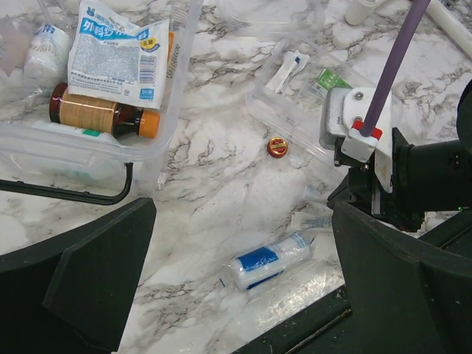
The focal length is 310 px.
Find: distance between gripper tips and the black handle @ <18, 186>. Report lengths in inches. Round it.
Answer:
Roughly 7 in
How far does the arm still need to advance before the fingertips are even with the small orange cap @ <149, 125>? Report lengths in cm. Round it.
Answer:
Roughly 16 cm
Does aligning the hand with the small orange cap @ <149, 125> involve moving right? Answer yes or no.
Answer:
No
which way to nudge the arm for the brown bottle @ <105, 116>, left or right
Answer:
Left
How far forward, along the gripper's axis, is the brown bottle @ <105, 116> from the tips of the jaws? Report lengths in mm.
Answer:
Roughly 152 mm
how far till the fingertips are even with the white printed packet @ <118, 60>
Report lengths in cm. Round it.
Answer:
Roughly 20 cm
